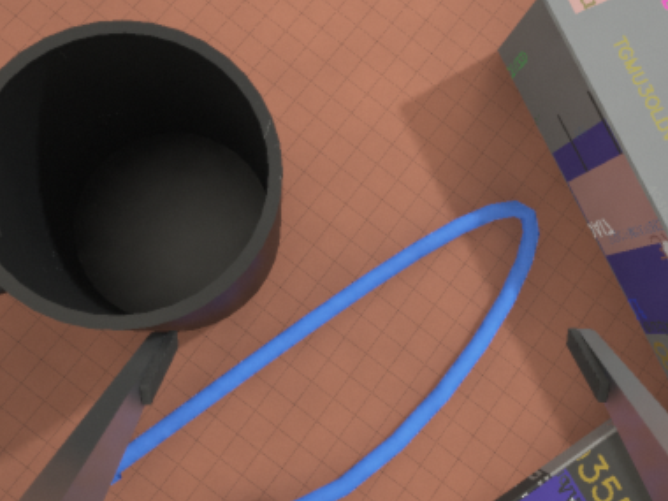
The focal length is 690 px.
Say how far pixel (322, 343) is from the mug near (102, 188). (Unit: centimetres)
Approximately 8.6 cm.
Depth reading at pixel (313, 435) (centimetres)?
That's 22.3 cm.
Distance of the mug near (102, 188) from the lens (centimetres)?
Roughly 22.3 cm from the viewpoint.
